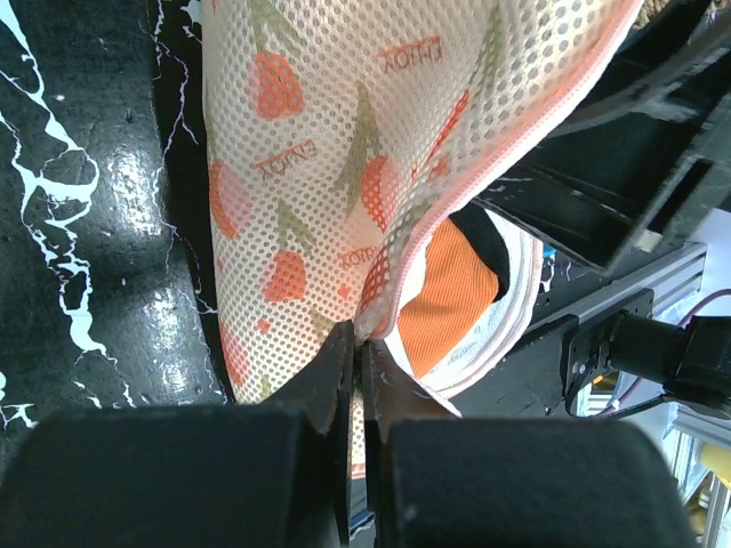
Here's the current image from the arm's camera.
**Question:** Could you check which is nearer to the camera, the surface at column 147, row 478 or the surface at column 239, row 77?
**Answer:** The surface at column 147, row 478.

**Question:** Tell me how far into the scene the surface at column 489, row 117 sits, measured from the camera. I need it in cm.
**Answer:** 10.4 centimeters.

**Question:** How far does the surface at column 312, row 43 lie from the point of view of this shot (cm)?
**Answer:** 15.0 centimeters.

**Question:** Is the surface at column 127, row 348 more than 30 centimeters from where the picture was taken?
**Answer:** No.

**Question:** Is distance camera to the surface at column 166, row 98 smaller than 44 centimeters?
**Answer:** Yes.

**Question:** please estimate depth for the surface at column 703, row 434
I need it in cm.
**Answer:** 72.5 centimeters.

